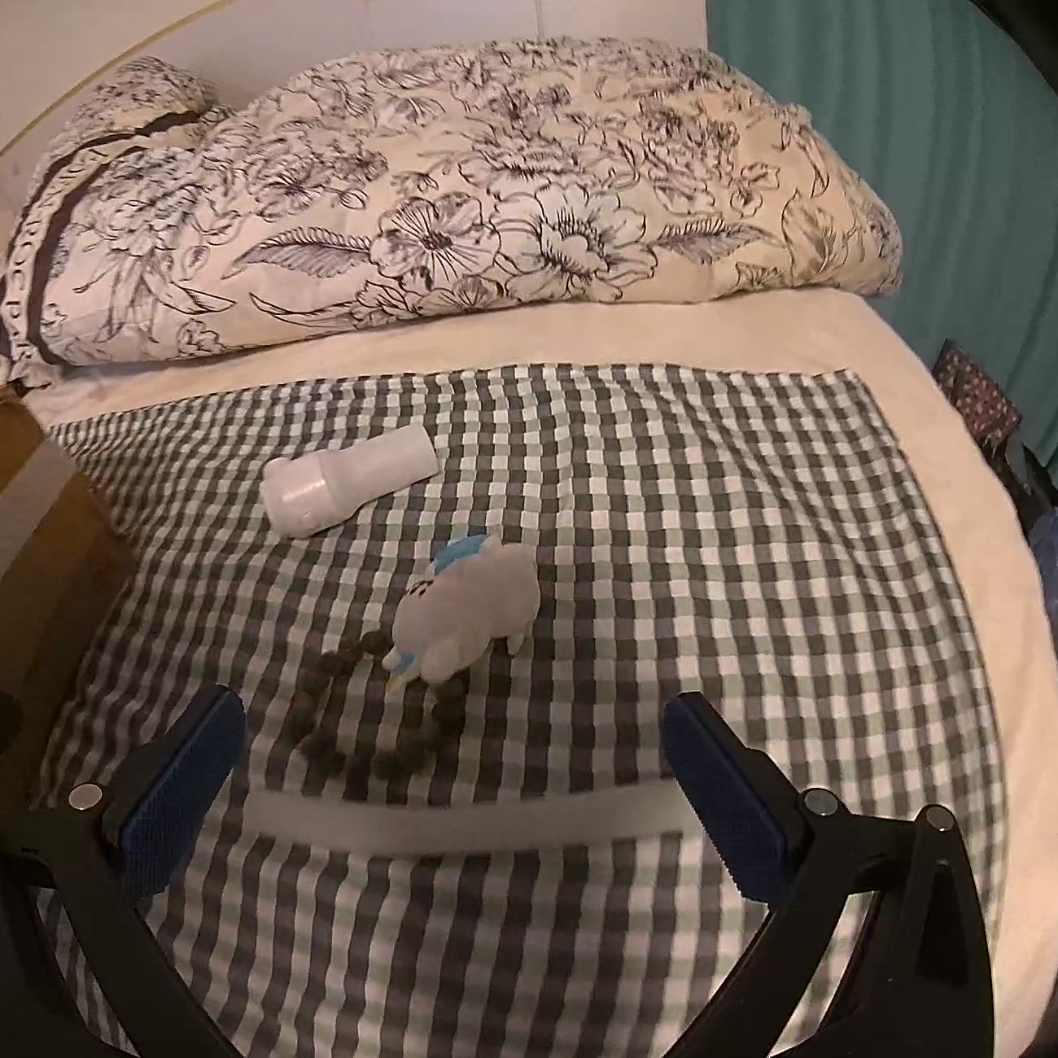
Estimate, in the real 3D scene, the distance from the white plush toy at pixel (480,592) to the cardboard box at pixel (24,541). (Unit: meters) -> 0.243 meters.
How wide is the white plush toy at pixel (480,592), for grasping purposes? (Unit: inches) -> 2.1 inches.
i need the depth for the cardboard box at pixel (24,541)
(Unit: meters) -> 0.197 meters.
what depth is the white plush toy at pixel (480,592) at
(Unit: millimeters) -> 196 millimeters.
